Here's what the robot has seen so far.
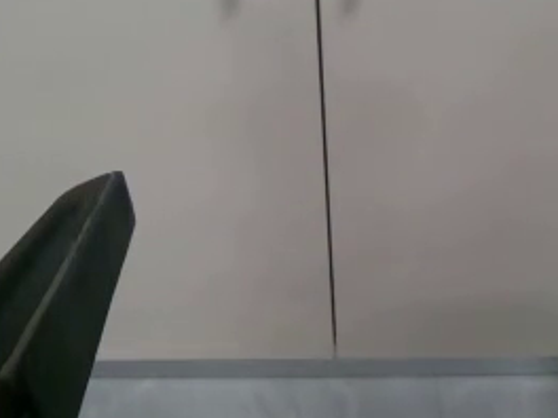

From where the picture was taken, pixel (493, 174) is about 531 millimeters away.
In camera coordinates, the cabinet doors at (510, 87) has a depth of 474 millimeters.
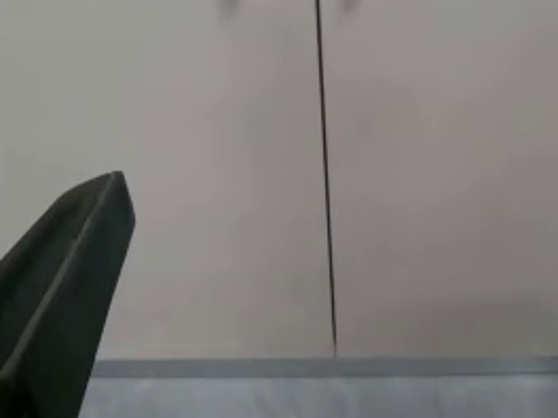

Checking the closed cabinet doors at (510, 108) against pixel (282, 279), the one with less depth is the closed cabinet doors at (510, 108).
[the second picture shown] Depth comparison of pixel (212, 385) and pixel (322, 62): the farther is pixel (212, 385).
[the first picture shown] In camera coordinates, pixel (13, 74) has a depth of 502 millimeters.
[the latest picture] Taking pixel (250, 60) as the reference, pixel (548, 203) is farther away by 73 millimeters.
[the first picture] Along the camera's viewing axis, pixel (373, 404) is 820 millimeters out.
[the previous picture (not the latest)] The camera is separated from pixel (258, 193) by 564 millimeters.
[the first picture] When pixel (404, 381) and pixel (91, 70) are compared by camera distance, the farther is pixel (404, 381).
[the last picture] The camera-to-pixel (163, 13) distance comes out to 457 millimeters.
